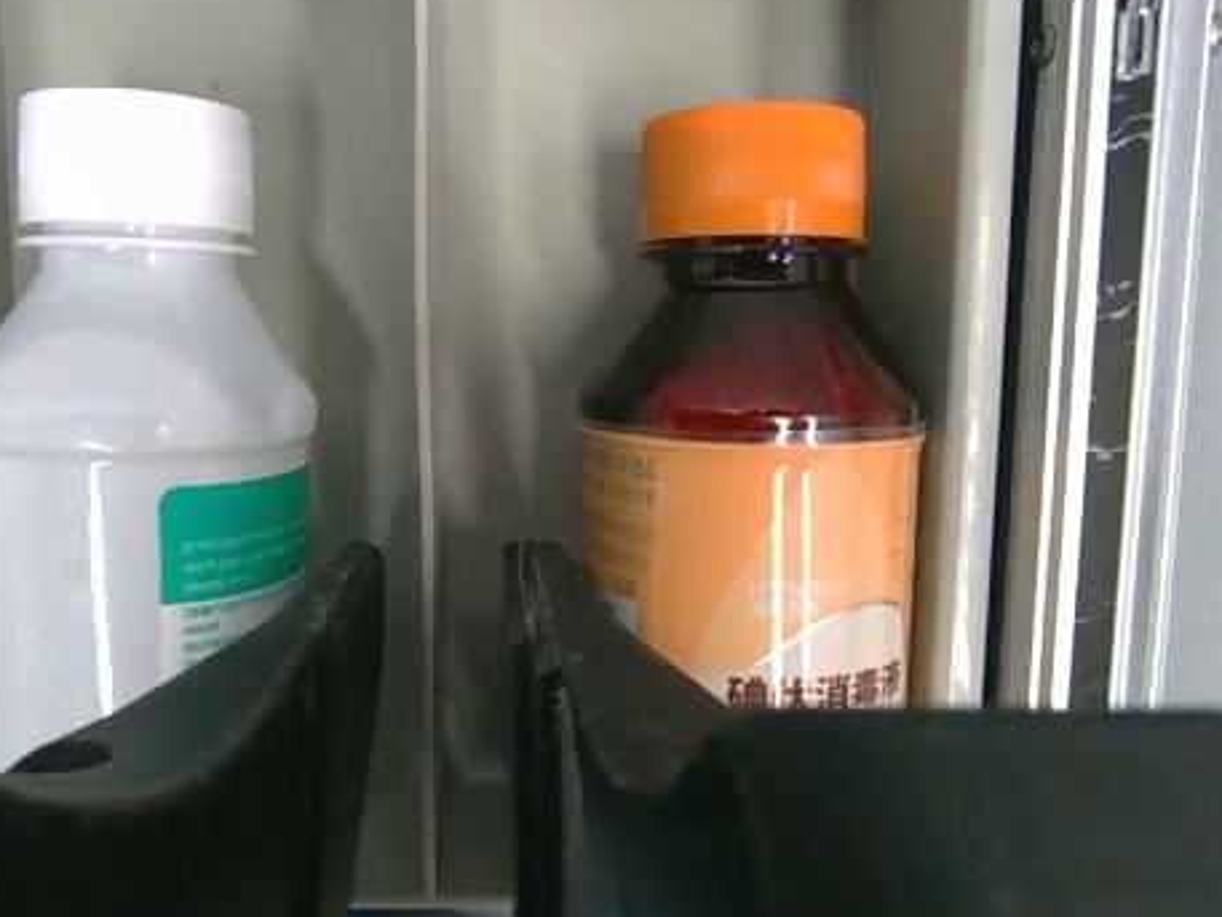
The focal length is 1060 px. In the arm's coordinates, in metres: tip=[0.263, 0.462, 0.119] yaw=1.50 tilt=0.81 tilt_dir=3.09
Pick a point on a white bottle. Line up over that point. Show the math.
White bottle: at (132, 418)
Where the gripper would land: (444, 547)
Offset right in the picture ≈ -0.035 m
Offset up in the picture ≈ 0.021 m
Picture right, in the arm's axes = (cos(yaw), sin(yaw)) = (cos(1.50), sin(1.50)) = (0.071, 0.997)
Picture up, in the arm's axes = (-sin(yaw), cos(yaw)) = (-0.997, 0.071)
Move = offset right × picture right + offset up × picture up = -0.035 × (0.071, 0.997) + 0.021 × (-0.997, 0.071) = (-0.023, -0.033) m
Target = tip + move = (0.263, 0.462) + (-0.023, -0.033) = (0.240, 0.429) m
Length of the move = √((-0.023)² + (-0.033)²) = 0.040 m
Already lined up (within 0.02 m)? 0.040 ≥ 0.02, so no
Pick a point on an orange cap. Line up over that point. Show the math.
Orange cap: at (768, 169)
Where the gripper would land: (444, 547)
Offset right in the picture ≈ 0.039 m
Offset up in the picture ≈ 0.050 m
Picture right, in the arm's axes = (cos(yaw), sin(yaw)) = (cos(1.50), sin(1.50)) = (0.071, 0.997)
Picture up, in the arm's axes = (-sin(yaw), cos(yaw)) = (-0.997, 0.071)
Move = offset right × picture right + offset up × picture up = 0.039 × (0.071, 0.997) + 0.050 × (-0.997, 0.071) = (-0.047, 0.042) m
Target = tip + move = (0.263, 0.462) + (-0.047, 0.042) = (0.216, 0.504) m
Length of the move = √((-0.047)² + 0.042²) = 0.063 m
Already lined up (within 0.02 m)? 0.063 ≥ 0.02, so no
